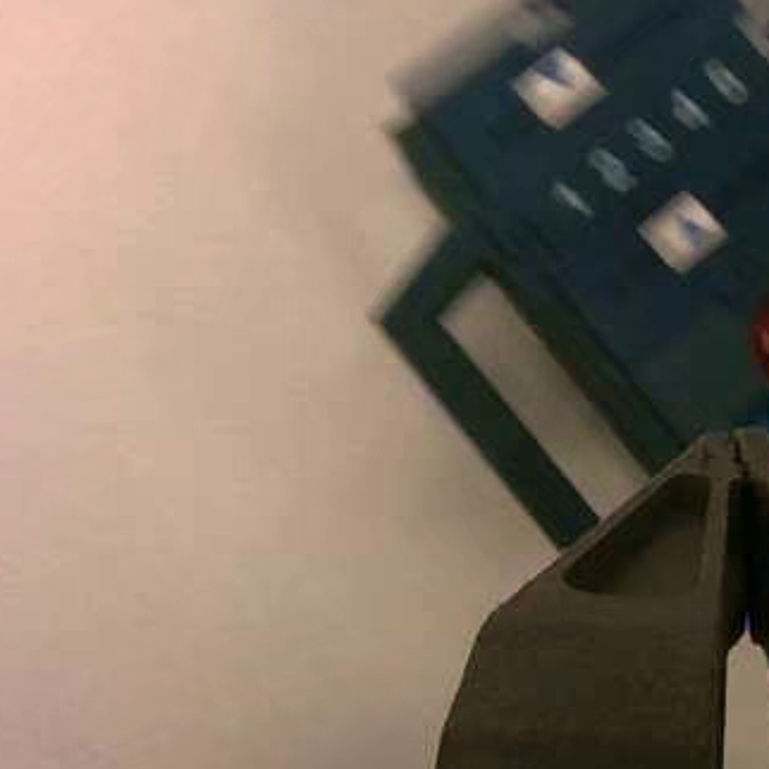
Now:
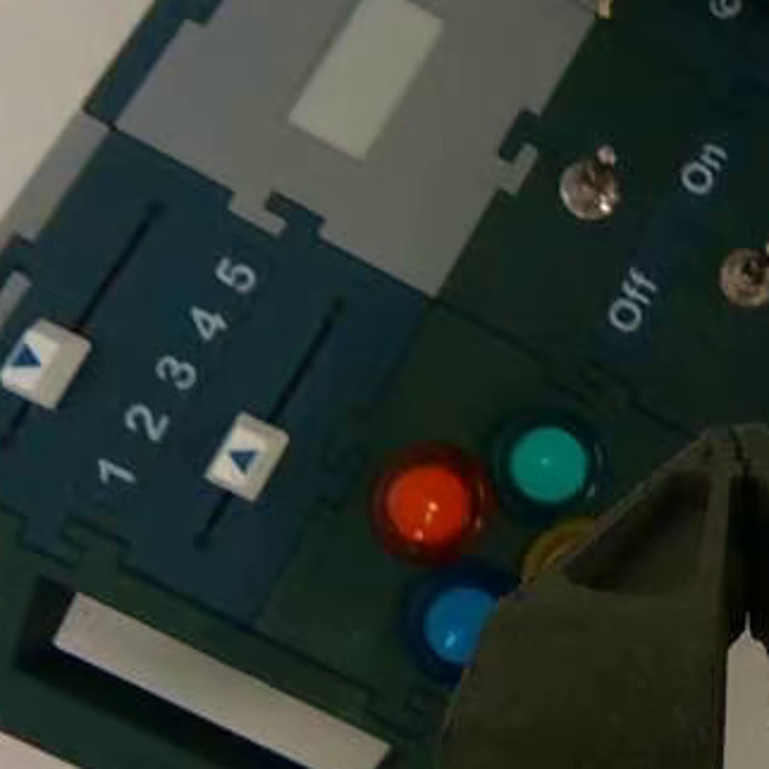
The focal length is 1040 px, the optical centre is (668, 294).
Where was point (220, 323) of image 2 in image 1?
[702, 117]
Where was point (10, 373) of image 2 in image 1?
[525, 81]
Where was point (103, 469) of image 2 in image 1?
[558, 191]
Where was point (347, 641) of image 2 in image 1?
[698, 419]
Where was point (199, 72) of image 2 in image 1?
out of view
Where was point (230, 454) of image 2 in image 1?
[678, 223]
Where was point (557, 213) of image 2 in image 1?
out of view
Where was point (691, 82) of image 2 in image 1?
out of view
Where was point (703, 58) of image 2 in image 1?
out of view
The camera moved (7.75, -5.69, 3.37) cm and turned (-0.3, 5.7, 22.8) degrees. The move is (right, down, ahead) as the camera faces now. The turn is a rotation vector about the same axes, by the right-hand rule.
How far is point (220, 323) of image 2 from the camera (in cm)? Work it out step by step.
In image 1: (702, 117)
Lens distortion: small
With the camera's turn undone = (702, 117) rotated by (0.3, -5.7, -22.8) degrees = (528, 132)
Parallax in x = 528 - 220 = 308 px
Pixels from centre = 528 - 668 = -140 px
Depth = (focal length * move right - pixels from centre * move ahead) / parallax = (1040 * 7.75 - (-140) * 3.37) / 308 = (8060 - (-471.8)) / 308 = 8531.8 / 308 = 27.7 cm
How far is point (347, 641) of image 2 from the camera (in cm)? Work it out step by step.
In image 1: (698, 419)
Lens distortion: small
With the camera's turn undone = (698, 419) rotated by (0.3, -5.7, -22.8) degrees = (642, 413)
Parallax in x = 642 - 347 = 295 px
Pixels from centre = 642 - 668 = -26 px
Depth = (focal length * move right - pixels from centre * move ahead) / parallax = (1040 * 7.75 - (-26) * 3.37) / 295 = (8060 - (-87.62)) / 295 = 8147.62 / 295 = 27.6 cm
